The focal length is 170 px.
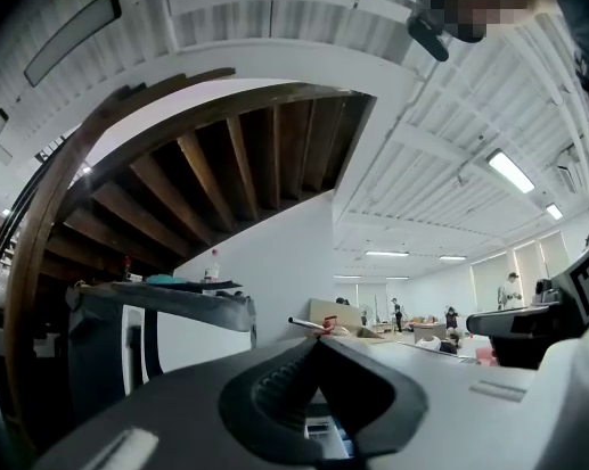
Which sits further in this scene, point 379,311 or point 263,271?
point 379,311

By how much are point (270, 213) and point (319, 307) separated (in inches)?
46.83

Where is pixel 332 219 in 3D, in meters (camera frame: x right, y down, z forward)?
(0.480, -0.212, 2.179)

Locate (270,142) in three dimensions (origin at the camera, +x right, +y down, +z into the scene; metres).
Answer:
(-0.180, -0.660, 1.180)

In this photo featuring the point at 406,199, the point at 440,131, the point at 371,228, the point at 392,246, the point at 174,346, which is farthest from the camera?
the point at 392,246

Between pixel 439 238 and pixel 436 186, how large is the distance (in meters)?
2.24

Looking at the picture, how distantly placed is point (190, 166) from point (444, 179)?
296.6 cm

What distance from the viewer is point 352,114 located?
1293 mm

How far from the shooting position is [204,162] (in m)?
1.08

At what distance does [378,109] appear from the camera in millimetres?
1098

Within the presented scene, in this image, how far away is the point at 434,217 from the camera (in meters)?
2.91

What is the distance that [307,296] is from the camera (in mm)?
1792

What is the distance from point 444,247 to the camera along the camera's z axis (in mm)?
4013

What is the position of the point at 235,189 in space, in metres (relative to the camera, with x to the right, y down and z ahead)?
(-0.501, -0.387, 1.438)

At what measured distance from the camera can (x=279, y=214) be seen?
2068mm

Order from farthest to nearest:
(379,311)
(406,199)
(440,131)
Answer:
(379,311), (406,199), (440,131)

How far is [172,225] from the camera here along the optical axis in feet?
4.47

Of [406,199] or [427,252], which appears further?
[427,252]

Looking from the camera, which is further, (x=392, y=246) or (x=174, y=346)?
(x=392, y=246)

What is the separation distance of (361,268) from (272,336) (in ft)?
13.82

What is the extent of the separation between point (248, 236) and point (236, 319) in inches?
58.41

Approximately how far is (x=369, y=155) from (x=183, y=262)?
223.5 centimetres

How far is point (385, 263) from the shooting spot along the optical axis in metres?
4.81
